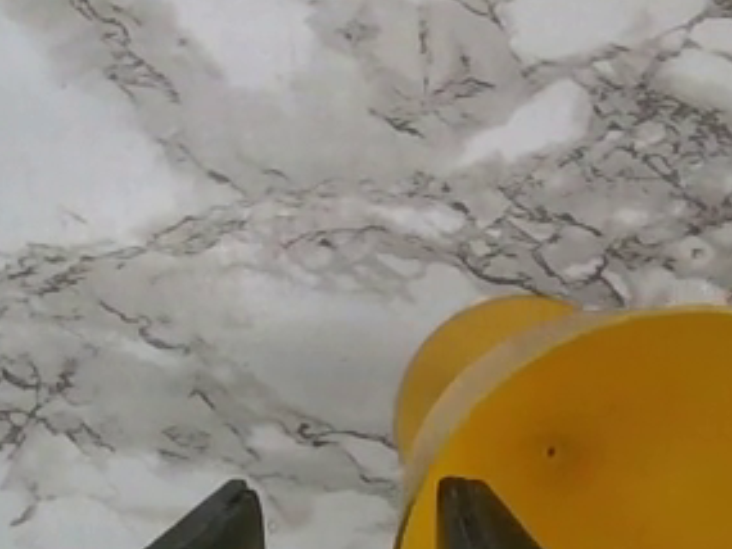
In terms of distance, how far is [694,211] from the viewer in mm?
298

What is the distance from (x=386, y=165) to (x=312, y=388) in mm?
69

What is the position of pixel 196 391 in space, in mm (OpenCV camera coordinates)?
(-50, 35, 298)

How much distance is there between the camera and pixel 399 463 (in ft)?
0.978

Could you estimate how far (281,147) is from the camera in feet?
0.976

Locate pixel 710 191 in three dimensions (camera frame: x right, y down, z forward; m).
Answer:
(0.102, -0.024, 0.298)

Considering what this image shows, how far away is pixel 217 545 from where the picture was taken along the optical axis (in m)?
0.110

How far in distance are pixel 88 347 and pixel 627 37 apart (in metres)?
0.182

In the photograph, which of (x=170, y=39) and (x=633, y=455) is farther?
(x=170, y=39)

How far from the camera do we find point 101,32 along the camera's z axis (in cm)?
29.7

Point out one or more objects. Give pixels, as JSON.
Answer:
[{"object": "yellow wine glass", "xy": [723, 519]}]

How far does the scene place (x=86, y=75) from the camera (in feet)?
0.974

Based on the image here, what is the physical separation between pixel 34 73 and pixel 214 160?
0.185ft

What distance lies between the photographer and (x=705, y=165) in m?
0.298

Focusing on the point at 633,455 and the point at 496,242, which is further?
the point at 496,242

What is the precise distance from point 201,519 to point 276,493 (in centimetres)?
18.2

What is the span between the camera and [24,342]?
0.976 ft
